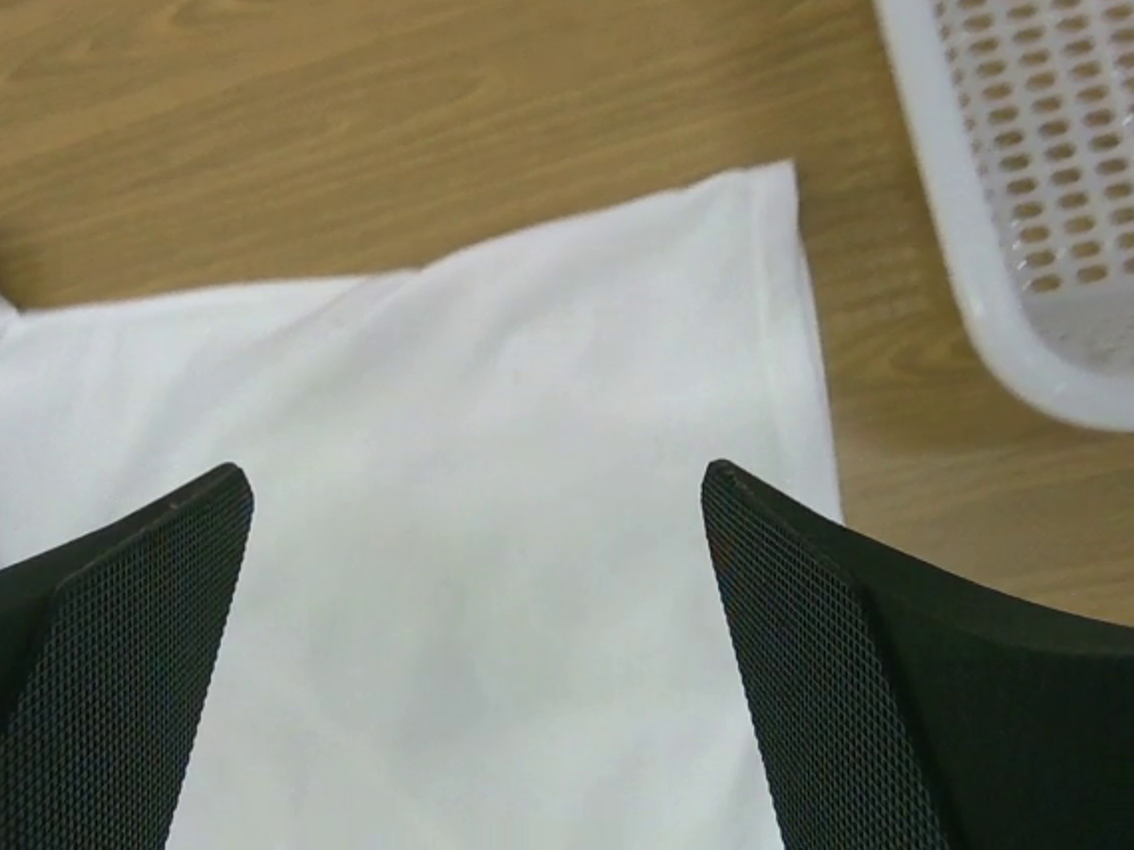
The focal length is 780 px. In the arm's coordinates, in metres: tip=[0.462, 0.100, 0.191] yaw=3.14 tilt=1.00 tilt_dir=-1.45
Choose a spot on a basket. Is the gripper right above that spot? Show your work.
Basket: pixel (1035, 134)
Where the gripper would land: (570, 471)
Offset right in the picture ≈ 0.182 m
Offset up in the picture ≈ 0.126 m
Picture right, in the arm's axes = (cos(yaw), sin(yaw)) = (cos(3.14), sin(3.14)) = (-1.000, 0.002)
Picture up, in the arm's axes = (-sin(yaw), cos(yaw)) = (-0.002, -1.000)
Move = offset right * picture right + offset up * picture up = 0.182 * (-1.000, 0.002) + 0.126 * (-0.002, -1.000) = (-0.182, -0.126) m
Target = tip + move = (0.462, 0.100) + (-0.182, -0.126) = (0.280, -0.026) m
Length of the move = sqrt((-0.182)^2 + (-0.126)^2) = 0.221 m
Lined up (within 0.02 m)? 0.221 >= 0.02, so no
